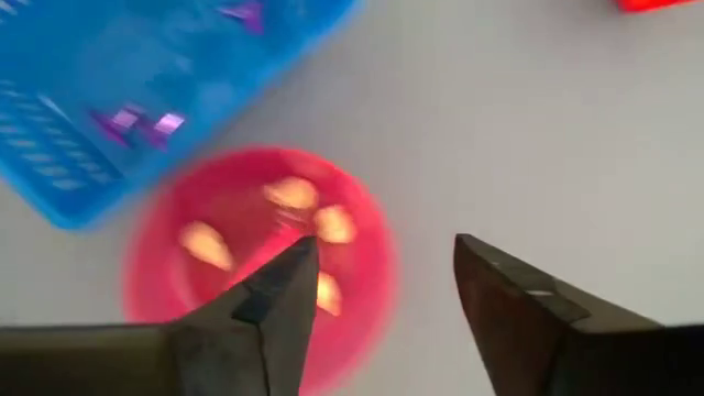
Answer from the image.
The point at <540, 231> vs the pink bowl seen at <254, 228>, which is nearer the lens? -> The pink bowl seen at <254, 228>.
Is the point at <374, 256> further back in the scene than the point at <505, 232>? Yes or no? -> No.
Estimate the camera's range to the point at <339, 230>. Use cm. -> Around 19.9 centimetres.
